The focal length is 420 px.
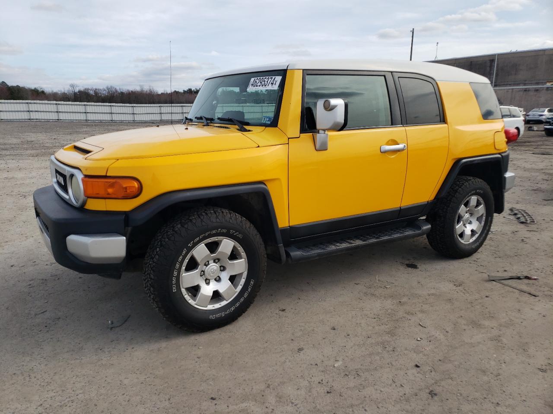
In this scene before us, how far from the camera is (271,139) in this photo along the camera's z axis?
10.6 ft

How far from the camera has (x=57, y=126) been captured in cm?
2858

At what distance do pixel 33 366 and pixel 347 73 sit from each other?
326 centimetres

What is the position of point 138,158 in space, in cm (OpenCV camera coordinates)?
(-93, -32, 279)

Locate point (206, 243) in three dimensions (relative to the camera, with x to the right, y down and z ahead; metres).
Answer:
(-0.51, 0.27, 3.07)

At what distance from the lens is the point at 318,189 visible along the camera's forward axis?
11.3 feet

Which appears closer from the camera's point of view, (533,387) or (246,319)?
(533,387)

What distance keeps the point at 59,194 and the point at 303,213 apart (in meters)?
1.97

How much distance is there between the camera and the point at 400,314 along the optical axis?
3.43m

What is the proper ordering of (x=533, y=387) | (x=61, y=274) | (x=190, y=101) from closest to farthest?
(x=533, y=387) → (x=61, y=274) → (x=190, y=101)

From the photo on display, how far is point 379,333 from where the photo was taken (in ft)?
10.3

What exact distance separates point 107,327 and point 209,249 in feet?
3.39

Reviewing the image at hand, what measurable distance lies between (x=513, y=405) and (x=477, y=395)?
19cm

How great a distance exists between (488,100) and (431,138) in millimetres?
1140

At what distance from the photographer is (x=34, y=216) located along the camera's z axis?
6383mm

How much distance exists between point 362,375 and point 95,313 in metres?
2.23

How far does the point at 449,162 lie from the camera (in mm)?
4250

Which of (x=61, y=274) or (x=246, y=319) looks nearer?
(x=246, y=319)

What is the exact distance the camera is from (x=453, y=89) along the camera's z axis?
4.31 meters

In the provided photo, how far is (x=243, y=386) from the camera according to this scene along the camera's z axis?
2.56 metres

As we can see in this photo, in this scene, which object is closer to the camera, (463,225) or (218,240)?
(218,240)

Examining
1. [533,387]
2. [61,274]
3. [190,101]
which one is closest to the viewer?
[533,387]

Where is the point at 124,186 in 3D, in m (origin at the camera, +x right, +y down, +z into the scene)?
(-1.00, -0.13, 2.75)
